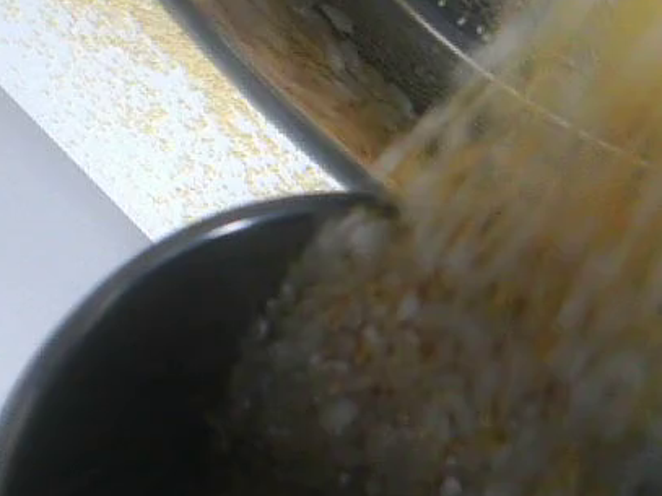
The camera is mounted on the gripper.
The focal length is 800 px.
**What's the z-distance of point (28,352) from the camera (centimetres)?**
approximately 88.4 cm

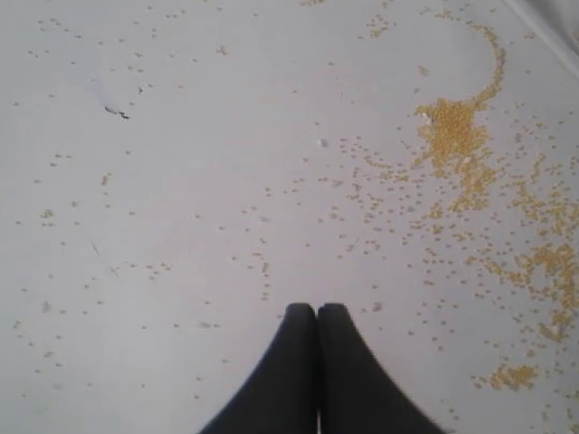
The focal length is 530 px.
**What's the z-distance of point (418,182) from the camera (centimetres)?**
approximately 25.7 cm

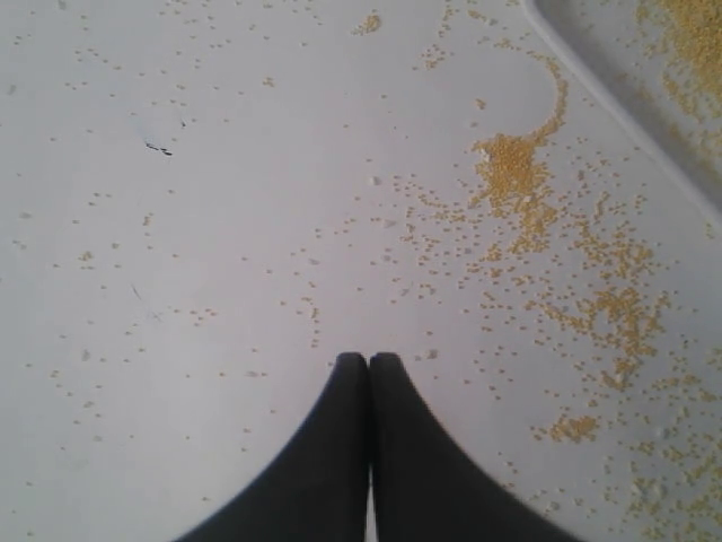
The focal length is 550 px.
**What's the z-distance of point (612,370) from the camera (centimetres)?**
approximately 24.4 cm

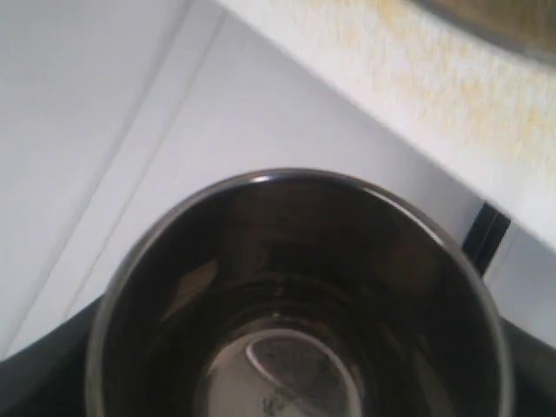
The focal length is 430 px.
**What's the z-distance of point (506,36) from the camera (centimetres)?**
approximately 16.3 cm

